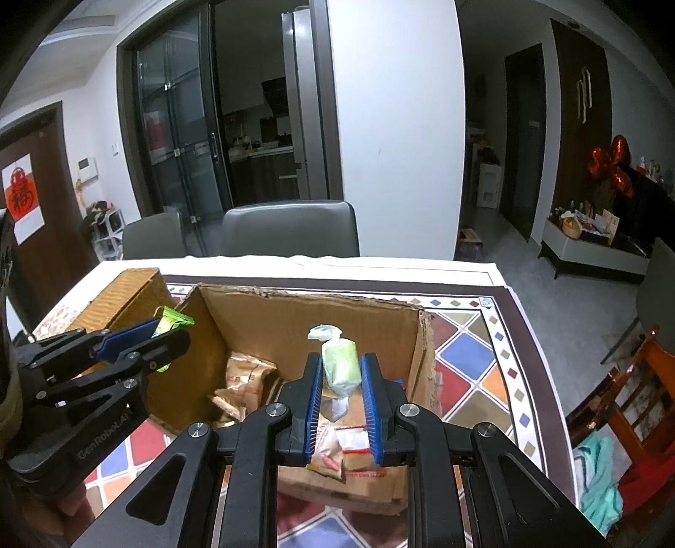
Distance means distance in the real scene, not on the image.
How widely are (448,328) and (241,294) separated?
0.301 metres

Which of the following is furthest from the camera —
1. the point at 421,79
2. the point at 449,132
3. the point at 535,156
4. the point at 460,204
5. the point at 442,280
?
the point at 535,156

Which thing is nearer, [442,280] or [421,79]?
[442,280]

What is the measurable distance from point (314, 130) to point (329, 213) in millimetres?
880

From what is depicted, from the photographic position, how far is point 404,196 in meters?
1.181

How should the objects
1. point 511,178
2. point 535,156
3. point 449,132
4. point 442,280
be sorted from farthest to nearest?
point 511,178
point 535,156
point 449,132
point 442,280

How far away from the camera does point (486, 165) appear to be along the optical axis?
8.410ft

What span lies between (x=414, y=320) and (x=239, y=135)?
4.011 metres

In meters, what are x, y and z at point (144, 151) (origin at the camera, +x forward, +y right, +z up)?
(1.283, -1.442, 1.016)

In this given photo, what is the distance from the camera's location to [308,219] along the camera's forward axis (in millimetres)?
599

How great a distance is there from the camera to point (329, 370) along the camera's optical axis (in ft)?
0.380

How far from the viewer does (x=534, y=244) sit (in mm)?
1983

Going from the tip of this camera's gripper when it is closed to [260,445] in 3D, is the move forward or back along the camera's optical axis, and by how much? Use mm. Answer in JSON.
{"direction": "back", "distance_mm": 72}

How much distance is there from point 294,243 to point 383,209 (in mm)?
764

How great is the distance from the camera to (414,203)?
1.193 meters

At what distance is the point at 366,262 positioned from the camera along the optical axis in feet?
1.814

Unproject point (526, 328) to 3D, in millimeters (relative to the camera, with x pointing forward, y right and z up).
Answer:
(351, 307, -63)

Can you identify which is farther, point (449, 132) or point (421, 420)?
point (449, 132)

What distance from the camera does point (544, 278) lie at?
1.623m

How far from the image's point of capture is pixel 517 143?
209.4cm

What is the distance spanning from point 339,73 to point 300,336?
1.187 metres

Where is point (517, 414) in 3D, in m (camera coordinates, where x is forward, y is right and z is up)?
(0.240, 0.216, -0.152)

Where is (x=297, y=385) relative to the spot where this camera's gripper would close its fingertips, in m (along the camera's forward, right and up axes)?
(-0.037, -0.018, 0.001)

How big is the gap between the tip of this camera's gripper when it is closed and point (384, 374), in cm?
14.1

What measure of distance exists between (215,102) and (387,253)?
1343 millimetres

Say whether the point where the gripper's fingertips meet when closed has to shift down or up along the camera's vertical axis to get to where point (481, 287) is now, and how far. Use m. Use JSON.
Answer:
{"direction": "up", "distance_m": 0.042}

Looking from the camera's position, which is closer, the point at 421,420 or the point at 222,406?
the point at 421,420
